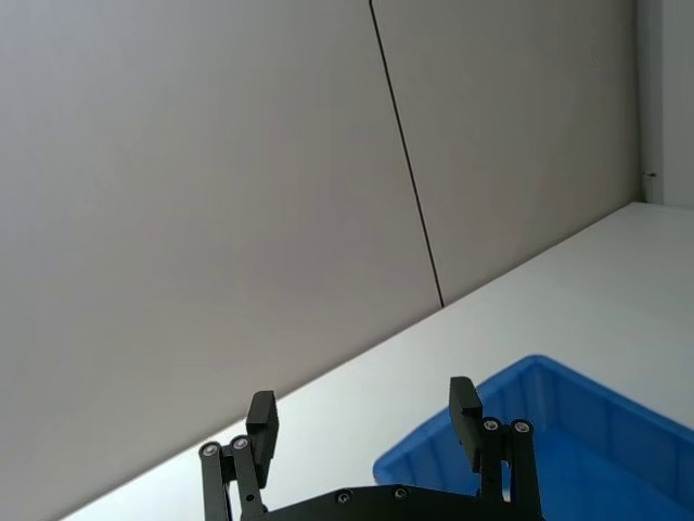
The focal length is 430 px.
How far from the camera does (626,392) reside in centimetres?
39.3

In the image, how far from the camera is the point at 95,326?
0.420 meters

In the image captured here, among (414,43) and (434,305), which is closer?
(414,43)

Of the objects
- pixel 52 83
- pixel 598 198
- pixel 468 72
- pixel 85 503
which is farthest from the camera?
pixel 598 198

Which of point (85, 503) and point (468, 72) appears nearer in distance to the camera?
point (85, 503)

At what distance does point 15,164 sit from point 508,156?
22.57 inches

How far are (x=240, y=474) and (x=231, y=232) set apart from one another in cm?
34.8

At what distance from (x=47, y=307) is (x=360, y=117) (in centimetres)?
37.8

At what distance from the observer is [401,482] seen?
12.05 inches

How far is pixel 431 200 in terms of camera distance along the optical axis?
1.857 feet

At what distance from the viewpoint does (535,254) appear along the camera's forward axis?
675 mm

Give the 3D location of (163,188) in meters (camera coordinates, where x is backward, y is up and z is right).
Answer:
(-0.426, 0.066, -0.186)

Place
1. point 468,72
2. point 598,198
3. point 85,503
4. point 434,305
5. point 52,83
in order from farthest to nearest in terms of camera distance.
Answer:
point 598,198, point 434,305, point 468,72, point 85,503, point 52,83

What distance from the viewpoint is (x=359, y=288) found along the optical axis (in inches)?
21.50

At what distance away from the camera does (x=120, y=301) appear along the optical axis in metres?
0.427

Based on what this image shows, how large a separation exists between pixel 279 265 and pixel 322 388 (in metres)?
0.157

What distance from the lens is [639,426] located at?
292 millimetres

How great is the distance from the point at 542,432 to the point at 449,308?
24.4cm

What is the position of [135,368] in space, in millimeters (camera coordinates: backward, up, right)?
(-444, -120, -224)

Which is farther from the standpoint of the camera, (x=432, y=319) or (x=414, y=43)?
(x=432, y=319)

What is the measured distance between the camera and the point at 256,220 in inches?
18.58

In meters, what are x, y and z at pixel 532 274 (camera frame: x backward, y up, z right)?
(-0.624, -0.029, 0.270)

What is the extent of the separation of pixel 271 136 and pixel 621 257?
20.03 inches
